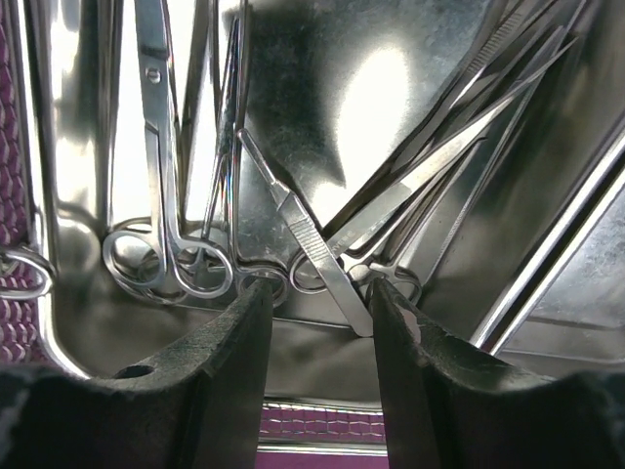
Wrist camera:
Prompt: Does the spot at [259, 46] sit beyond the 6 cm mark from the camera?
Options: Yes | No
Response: Yes

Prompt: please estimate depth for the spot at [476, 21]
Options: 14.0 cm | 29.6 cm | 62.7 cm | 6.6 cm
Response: 14.0 cm

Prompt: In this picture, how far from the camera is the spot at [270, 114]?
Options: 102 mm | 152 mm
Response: 152 mm

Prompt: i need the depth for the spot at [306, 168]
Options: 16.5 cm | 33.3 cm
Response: 16.5 cm

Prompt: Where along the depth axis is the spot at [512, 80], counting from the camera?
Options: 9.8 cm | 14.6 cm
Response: 14.6 cm

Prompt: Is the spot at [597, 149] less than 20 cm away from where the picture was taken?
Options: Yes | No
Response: Yes

